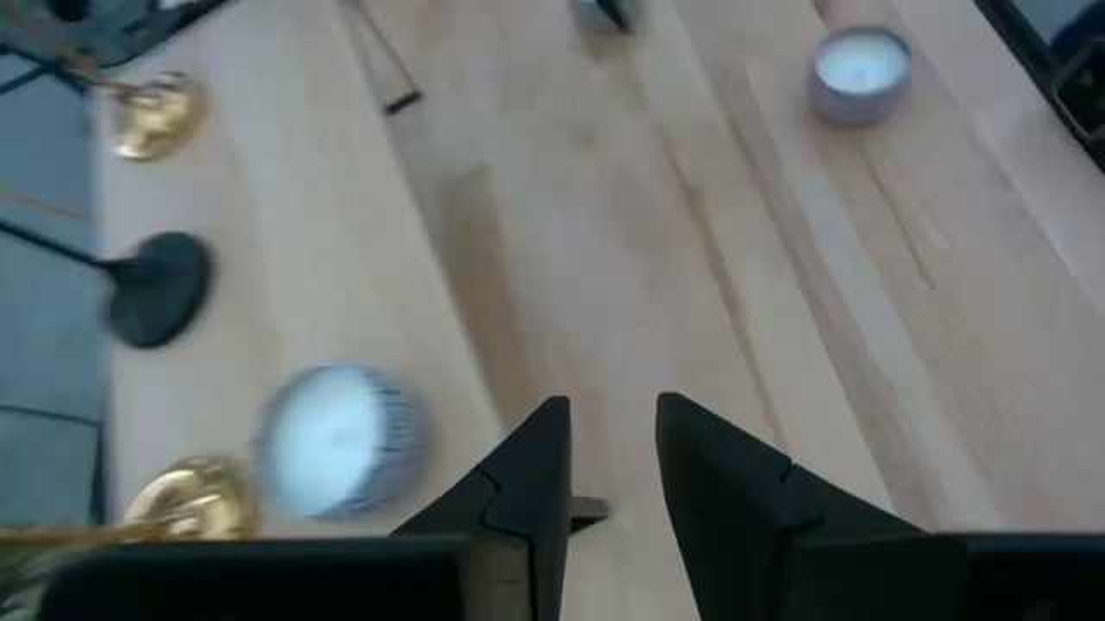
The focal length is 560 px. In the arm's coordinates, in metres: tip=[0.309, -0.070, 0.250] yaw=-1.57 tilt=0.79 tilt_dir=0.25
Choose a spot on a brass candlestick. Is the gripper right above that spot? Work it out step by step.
Brass candlestick: at (159, 106)
Spot straight below the gripper: (680, 512)
Gap right in the picture ≈ -0.294 m
Gap up in the picture ≈ 0.238 m
Picture right, in the arm's axes = (cos(yaw), sin(yaw)) = (cos(-1.57), sin(-1.57)) = (0.001, -1.000)
Picture up, in the arm's axes = (-sin(yaw), cos(yaw)) = (1.000, 0.001)
Move = gap right · picture right + gap up · picture up = -0.294 · (0.001, -1.000) + 0.238 · (1.000, 0.001) = (0.238, 0.294) m
New position = tip + move = (0.309, -0.070) + (0.238, 0.294) = (0.547, 0.224) m
Length of the move = √(0.238² + 0.294²) = 0.378 m
Lined up (within 0.02 m)? 0.378 ≥ 0.02, so no
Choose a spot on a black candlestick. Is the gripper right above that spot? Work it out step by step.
Black candlestick: at (159, 278)
Spot straight below the gripper: (680, 512)
Gap right in the picture ≈ -0.249 m
Gap up in the picture ≈ 0.109 m
Picture right, in the arm's axes = (cos(yaw), sin(yaw)) = (cos(-1.57), sin(-1.57)) = (0.001, -1.000)
Picture up, in the arm's axes = (-sin(yaw), cos(yaw)) = (1.000, 0.001)
Move = gap right · picture right + gap up · picture up = -0.249 · (0.001, -1.000) + 0.109 · (1.000, 0.001) = (0.109, 0.249) m
New position = tip + move = (0.309, -0.070) + (0.109, 0.249) = (0.418, 0.179) m
Length of the move = √(0.109² + 0.249²) = 0.272 m
Lined up (within 0.02 m)? 0.272 ≥ 0.02, so no
